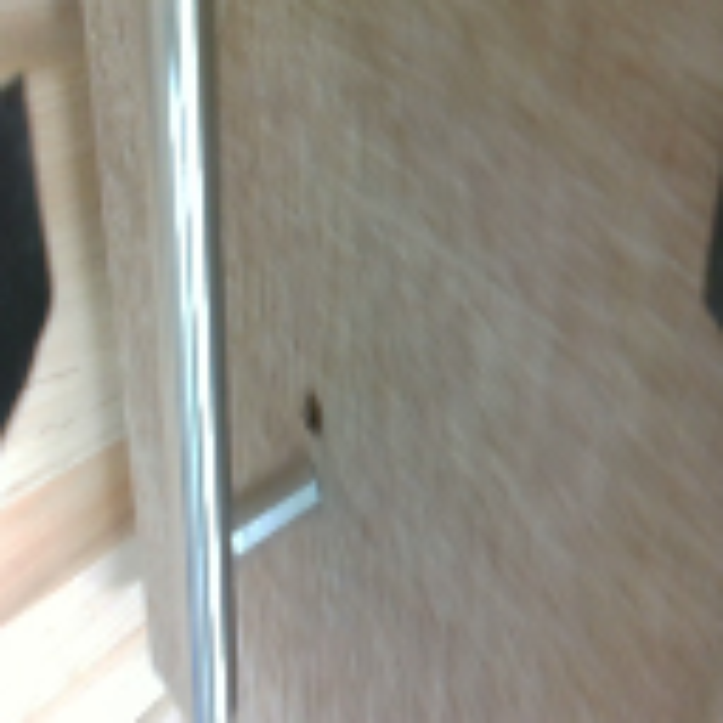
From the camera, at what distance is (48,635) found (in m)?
0.280

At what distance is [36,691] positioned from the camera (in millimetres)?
282

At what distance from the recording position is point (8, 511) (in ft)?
0.835

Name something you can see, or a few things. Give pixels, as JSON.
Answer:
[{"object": "drawer handle", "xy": [189, 313]}]

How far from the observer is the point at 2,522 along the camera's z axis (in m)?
0.254
